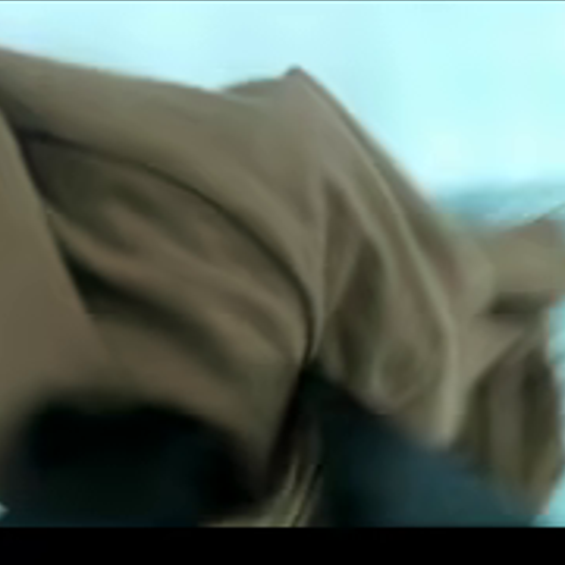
### From where this photo was taken, how far away is the surface at [334, 54], in cm?
roughly 40.0 centimeters

### From where this photo was taken, how far away is the surface at [425, 152], in cm?
roughly 42.2 centimeters

### From where this photo was taken, how far away is the surface at [428, 54], in cm?
roughly 43.5 centimeters

### From where this photo was taken, how far away is the surface at [155, 48], in cm?
roughly 34.8 centimeters

### From where this photo was taken, how far away is the surface at [221, 45], in cm?
roughly 36.6 centimeters

### From where this photo was taken, how far away is the surface at [453, 193], in cm?
roughly 43.0 centimeters

### How far does the surface at [462, 45] lie from the point of view of this shot, in cm?
roughly 45.1 centimeters

